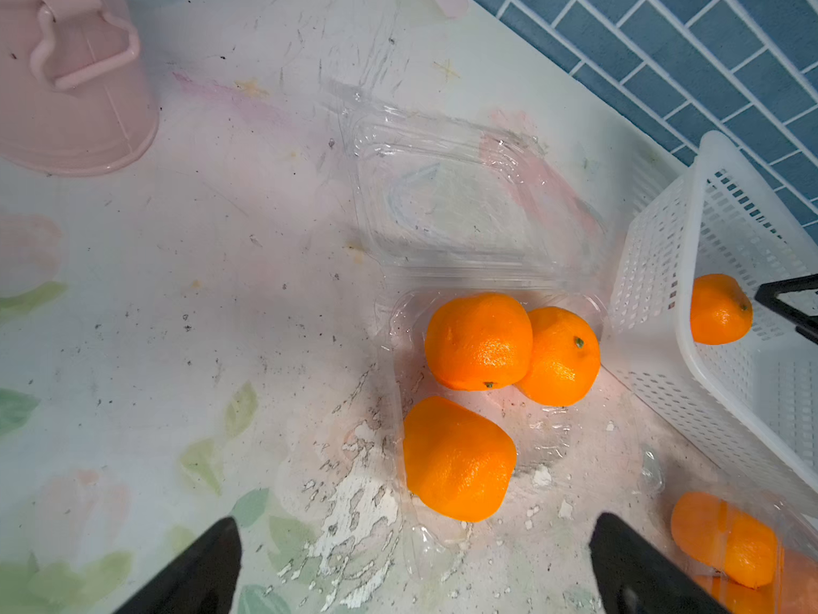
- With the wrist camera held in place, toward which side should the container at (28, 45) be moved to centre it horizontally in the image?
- Right.
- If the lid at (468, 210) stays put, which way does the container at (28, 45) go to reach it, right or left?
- Right.
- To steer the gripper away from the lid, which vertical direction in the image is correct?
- Down.
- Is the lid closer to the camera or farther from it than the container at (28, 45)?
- Farther.
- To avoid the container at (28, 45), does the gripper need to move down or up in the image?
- Down.
